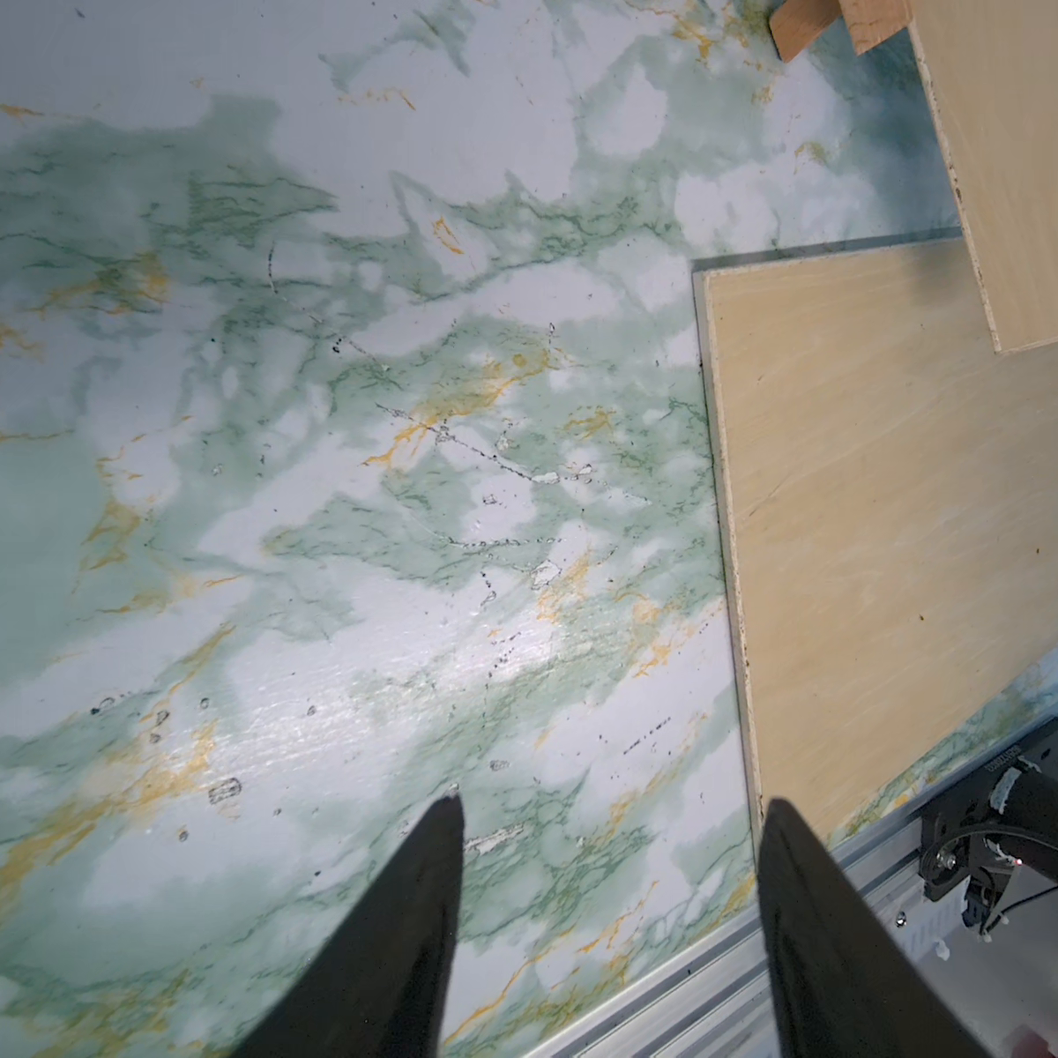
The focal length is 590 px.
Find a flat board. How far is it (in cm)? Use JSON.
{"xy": [916, 514], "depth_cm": 35.8}
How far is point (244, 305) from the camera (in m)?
0.172
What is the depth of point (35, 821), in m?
0.163
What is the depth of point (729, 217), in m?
0.257
